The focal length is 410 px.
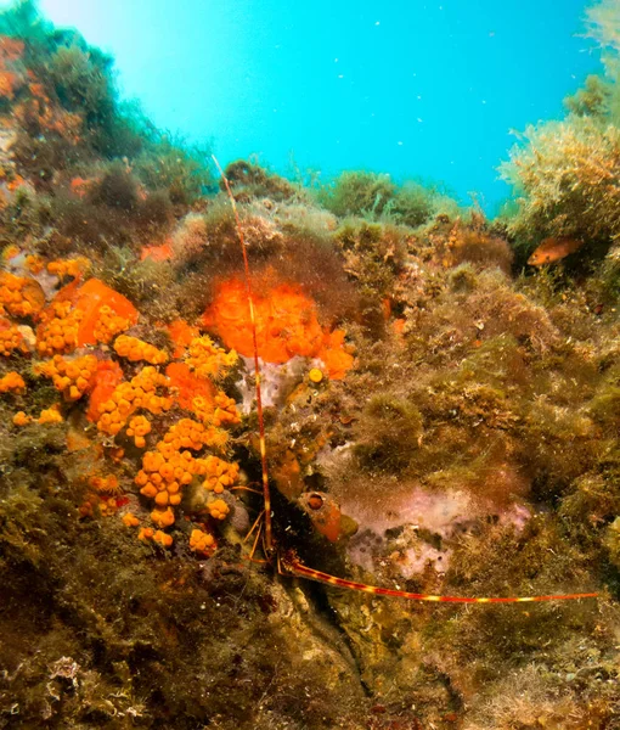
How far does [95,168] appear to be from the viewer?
6.88 m

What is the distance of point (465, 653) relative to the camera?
3305mm

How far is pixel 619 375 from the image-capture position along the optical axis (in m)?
3.64

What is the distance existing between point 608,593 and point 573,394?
1610 mm

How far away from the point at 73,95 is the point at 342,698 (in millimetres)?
11430

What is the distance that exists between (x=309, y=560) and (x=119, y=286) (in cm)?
348

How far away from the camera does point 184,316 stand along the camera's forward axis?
466 centimetres

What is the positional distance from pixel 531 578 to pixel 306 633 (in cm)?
196

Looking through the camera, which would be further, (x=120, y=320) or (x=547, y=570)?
(x=120, y=320)

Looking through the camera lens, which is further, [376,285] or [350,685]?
[376,285]

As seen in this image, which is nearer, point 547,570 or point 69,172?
point 547,570

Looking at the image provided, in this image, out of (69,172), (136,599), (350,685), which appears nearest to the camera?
(136,599)

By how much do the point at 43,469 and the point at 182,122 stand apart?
7570 cm

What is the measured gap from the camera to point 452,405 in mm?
3820

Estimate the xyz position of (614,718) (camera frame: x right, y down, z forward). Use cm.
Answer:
(166, 193, 226)

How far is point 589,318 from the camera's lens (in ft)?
14.8

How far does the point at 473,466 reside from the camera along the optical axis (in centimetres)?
365

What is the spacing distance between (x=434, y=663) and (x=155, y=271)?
15.6 ft

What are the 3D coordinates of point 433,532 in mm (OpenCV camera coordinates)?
(1096, 1485, 3682)

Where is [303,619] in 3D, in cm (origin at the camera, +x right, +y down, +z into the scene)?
(-6, 229, 373)

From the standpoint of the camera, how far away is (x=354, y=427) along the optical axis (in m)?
3.98

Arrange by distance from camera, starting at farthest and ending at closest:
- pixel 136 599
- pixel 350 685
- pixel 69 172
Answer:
pixel 69 172 > pixel 350 685 > pixel 136 599

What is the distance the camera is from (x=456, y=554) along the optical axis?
3576mm
